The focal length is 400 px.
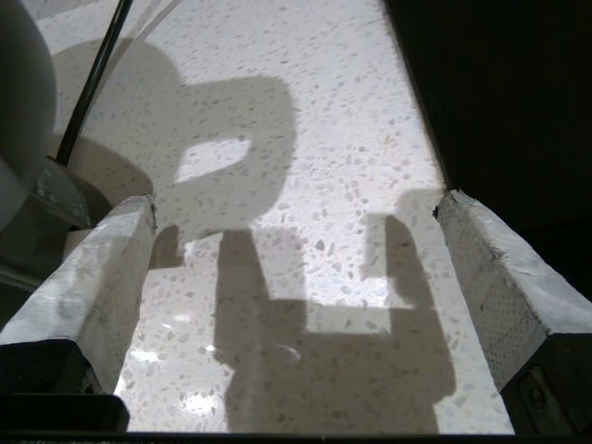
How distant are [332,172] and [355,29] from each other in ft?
0.27

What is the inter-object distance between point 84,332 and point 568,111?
19.0cm

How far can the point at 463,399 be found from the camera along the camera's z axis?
14.0cm

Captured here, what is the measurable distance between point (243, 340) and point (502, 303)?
0.322 feet

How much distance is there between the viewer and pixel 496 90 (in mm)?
180

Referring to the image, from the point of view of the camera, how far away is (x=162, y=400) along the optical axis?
15.4 cm

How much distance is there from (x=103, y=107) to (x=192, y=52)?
6.0cm

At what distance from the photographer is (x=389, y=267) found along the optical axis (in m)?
0.16

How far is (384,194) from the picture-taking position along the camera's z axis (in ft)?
0.57

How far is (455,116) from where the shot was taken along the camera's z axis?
178 millimetres

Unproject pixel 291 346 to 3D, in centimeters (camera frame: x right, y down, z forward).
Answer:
(-0.2, 4.8, 15.6)

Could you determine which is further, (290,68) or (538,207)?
(290,68)

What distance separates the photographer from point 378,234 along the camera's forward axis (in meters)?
0.17

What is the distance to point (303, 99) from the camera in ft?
0.66

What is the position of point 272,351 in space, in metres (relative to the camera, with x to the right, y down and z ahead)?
(-0.009, 0.051, 0.156)

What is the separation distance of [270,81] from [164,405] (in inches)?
6.29

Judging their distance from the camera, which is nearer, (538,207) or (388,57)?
(538,207)

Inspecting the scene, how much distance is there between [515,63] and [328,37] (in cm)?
8.8

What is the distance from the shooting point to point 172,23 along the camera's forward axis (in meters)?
0.24

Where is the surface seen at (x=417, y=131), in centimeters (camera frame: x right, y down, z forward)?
(5.3, -4.0, 18.3)
